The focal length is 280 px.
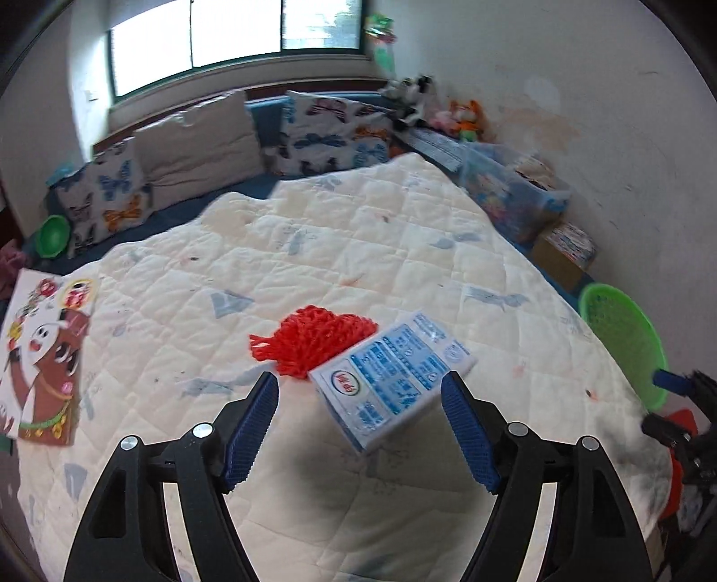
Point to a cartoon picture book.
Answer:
(43, 353)

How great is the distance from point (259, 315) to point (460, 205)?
1.126 ft

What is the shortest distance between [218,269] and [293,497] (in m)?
0.254

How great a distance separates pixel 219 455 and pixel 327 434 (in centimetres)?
13.5

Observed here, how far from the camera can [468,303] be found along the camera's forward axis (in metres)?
0.277

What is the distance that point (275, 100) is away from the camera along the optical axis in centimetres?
109.3

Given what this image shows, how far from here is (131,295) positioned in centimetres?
26.3

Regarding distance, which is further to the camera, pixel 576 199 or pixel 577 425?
pixel 576 199

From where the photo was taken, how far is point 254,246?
0.322m

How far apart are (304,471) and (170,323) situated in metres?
0.203

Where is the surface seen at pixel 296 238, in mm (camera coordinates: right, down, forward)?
(-77, -83, 334)

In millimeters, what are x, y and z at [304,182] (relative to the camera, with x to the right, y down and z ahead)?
(-85, -197, 407)

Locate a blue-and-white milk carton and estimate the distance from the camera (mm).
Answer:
[395, 381], 175 mm

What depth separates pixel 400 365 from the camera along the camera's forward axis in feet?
0.600

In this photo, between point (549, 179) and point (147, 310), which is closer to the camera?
point (147, 310)

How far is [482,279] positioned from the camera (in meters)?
0.304

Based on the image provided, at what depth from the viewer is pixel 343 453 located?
180 mm

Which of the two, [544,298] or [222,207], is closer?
[544,298]

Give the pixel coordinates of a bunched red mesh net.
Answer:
(309, 344)

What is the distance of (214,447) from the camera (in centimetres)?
6.8
